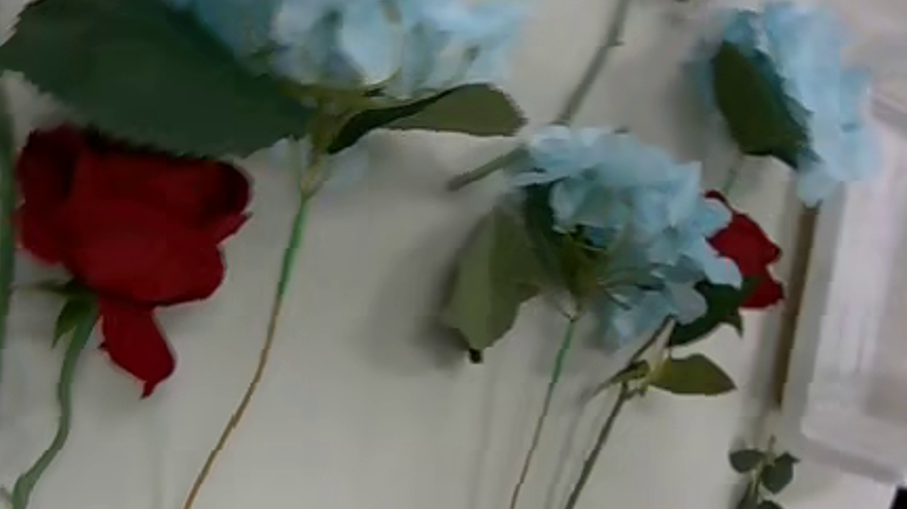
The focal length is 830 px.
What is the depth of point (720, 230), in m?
0.496
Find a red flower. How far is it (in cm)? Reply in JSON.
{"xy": [133, 234], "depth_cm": 27.5}
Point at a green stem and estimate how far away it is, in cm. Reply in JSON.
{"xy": [22, 495], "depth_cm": 31.7}
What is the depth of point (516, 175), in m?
0.467
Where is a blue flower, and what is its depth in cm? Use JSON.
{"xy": [653, 228], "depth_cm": 44.5}
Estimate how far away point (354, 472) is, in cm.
44.0
